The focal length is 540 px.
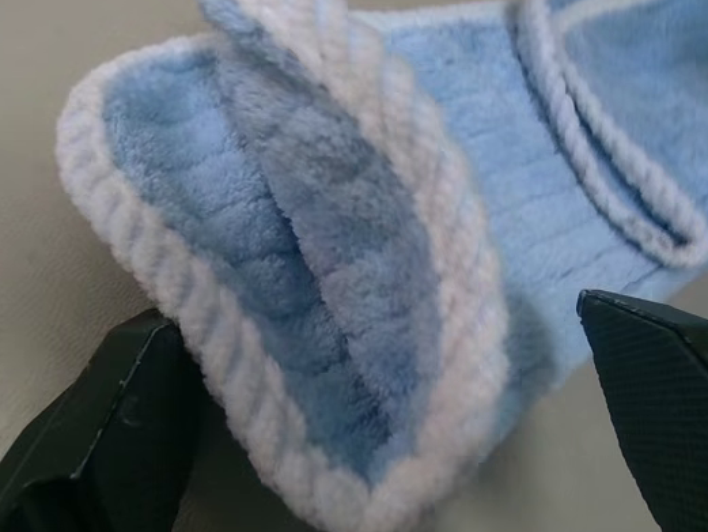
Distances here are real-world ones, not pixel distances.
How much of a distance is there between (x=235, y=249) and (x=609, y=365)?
0.066 m

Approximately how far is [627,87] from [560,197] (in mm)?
53

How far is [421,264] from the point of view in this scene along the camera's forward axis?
76mm

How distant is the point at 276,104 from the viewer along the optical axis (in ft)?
0.285

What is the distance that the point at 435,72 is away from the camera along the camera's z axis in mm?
131

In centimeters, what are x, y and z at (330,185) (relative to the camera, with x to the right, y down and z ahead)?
(-0.4, -1.3, 8.5)

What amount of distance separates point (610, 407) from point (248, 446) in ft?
0.203

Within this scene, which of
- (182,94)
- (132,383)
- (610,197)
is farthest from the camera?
(610,197)

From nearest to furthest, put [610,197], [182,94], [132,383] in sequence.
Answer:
[132,383] → [182,94] → [610,197]

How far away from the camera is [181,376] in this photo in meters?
0.078

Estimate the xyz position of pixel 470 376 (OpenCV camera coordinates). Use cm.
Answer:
(1.5, 1.4, 6.8)

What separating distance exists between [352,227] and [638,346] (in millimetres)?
48

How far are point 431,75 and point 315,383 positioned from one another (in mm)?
83

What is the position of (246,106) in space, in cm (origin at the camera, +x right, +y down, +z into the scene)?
(-1.8, -2.7, 9.1)

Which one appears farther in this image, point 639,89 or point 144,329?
point 639,89

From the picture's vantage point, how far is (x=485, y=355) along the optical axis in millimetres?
69

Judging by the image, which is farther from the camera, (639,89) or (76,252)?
(639,89)

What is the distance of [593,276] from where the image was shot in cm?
13.0

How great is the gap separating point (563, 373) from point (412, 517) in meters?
0.064

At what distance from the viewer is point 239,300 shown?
0.080 metres

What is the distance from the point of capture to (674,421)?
74mm

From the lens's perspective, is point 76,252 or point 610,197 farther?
point 610,197

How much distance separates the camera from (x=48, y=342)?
0.285ft
